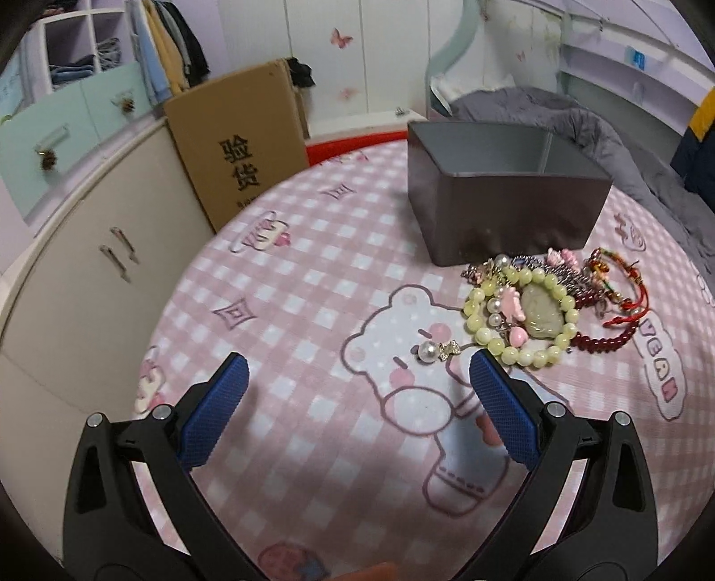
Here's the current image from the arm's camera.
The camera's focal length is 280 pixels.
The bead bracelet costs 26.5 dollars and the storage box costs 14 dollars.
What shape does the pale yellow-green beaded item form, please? It forms a rounded loop.
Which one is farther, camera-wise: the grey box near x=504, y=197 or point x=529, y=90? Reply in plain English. Of the grey box near x=504, y=197 and point x=529, y=90, the camera is farther from point x=529, y=90.
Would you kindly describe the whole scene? A gripper with blue pads reaches over a table covered in a pink and white checked cloth with cartoon drawings. A dark open box and a pile of beaded jewelry sit on the table. Behind it are a cardboard box, hanging clothes, white cabinets and grey bedding.
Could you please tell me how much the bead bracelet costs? The bead bracelet costs 26.5 dollars.
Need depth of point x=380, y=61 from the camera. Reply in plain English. Seen from the camera, point x=380, y=61 lies at a depth of 1219 millimeters.
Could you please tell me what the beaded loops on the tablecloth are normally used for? Wearing as jewelry
